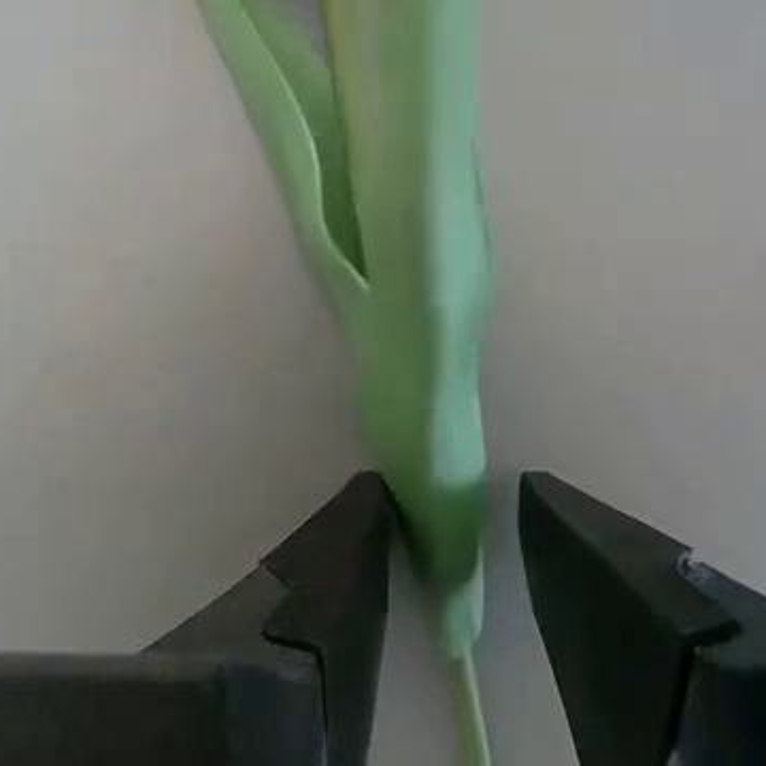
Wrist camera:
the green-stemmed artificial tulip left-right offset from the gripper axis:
0.013m left
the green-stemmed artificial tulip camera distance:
0.095m
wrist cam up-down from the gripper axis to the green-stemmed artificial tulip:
0.059m up
